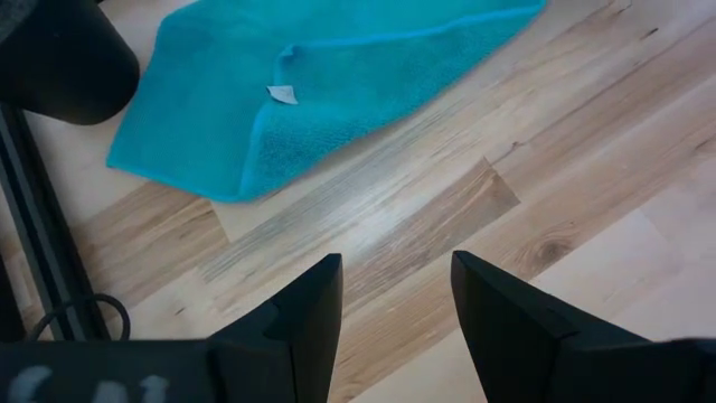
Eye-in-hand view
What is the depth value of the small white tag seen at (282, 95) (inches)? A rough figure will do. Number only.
11

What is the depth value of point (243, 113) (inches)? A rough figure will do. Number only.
11

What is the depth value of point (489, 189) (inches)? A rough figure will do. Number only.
10

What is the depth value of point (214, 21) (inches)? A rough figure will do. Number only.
12

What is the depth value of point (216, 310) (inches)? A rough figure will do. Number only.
10

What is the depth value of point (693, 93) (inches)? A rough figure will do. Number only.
10

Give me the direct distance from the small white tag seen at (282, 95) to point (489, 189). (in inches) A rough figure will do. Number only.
6

